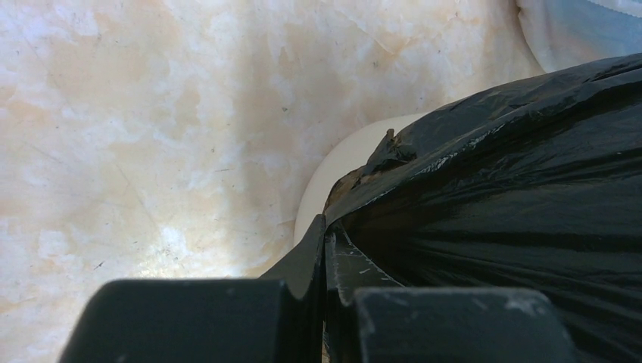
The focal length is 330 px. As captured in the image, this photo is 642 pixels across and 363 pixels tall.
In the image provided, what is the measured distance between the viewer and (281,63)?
250 millimetres

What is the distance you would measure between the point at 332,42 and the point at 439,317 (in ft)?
0.89

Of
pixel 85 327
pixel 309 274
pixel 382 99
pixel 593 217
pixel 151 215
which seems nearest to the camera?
pixel 85 327

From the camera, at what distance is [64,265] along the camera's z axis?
0.643 ft

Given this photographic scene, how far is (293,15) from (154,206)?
173 mm

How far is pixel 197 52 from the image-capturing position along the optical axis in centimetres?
21.9

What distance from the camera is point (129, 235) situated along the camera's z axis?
21.2 cm

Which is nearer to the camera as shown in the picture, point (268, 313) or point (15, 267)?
point (268, 313)

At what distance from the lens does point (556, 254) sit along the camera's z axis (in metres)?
0.13

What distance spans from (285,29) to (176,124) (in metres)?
0.11

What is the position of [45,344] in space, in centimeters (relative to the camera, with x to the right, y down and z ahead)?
(-17.0, 9.9, 19.7)

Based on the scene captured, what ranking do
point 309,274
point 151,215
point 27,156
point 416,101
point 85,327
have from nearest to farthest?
point 85,327 < point 309,274 < point 27,156 < point 151,215 < point 416,101

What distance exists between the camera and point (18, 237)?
0.601 feet

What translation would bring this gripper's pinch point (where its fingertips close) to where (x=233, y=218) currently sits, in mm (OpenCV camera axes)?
(-70, 8, 99)

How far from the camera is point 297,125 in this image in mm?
265

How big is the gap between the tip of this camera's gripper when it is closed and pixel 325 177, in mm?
130

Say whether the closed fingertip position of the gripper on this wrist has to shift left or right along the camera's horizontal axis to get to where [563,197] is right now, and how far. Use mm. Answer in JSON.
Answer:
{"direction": "right", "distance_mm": 99}

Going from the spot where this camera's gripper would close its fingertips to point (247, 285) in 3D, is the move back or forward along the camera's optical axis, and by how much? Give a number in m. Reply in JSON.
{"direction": "back", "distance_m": 0.116}

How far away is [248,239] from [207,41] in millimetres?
146

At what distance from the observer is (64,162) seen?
0.621 ft

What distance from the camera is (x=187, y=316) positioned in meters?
0.03

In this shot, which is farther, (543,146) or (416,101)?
(416,101)

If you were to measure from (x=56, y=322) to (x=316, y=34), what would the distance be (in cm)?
26.6

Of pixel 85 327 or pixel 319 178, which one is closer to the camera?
pixel 85 327

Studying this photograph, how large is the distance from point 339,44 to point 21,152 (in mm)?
227

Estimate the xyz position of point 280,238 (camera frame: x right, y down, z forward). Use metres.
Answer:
(-0.038, 0.047, 0.271)

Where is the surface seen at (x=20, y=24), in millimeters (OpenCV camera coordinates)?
(-162, -83, 172)
